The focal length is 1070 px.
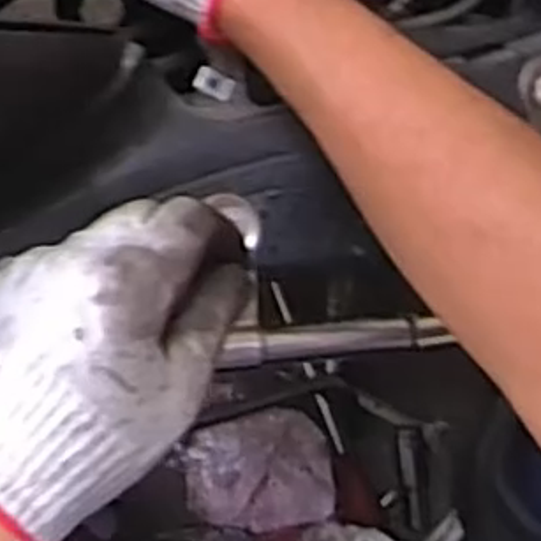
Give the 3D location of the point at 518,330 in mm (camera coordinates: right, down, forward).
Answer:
(89, 21, 395)

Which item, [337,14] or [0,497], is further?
[337,14]

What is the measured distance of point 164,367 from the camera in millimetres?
384

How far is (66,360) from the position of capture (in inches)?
14.44

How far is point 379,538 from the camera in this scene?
0.801 meters

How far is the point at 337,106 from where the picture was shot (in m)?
0.440

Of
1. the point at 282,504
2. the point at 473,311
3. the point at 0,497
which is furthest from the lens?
the point at 282,504

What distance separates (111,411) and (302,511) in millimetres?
479

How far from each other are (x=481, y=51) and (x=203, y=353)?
0.255 meters

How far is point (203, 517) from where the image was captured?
2.738 feet

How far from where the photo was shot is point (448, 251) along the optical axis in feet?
1.345

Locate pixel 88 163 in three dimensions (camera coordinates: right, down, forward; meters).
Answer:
(-0.083, -0.049, 0.482)

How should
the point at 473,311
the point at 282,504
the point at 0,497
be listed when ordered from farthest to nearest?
the point at 282,504
the point at 473,311
the point at 0,497

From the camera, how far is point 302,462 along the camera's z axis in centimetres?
82.9

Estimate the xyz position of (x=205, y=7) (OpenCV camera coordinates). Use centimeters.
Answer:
(-2.9, -11.8, 47.3)

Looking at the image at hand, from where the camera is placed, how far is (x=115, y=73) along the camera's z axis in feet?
1.551

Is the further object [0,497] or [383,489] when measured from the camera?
[383,489]

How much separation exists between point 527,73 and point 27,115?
259 millimetres

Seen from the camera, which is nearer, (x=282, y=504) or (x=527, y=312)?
(x=527, y=312)

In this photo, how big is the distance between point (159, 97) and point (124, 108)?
19mm

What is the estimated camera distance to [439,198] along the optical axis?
1.343 ft

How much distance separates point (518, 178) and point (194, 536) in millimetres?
522
